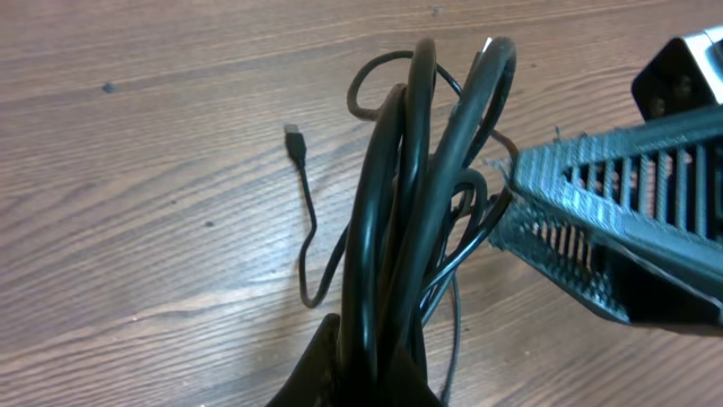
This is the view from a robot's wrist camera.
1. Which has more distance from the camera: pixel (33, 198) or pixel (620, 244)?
Pixel (33, 198).
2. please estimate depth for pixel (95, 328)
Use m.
Around 0.28 m.
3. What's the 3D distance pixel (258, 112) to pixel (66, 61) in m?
Around 0.18 m.
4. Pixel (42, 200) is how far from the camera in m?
Around 0.30 m.
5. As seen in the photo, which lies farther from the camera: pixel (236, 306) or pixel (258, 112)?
Pixel (258, 112).
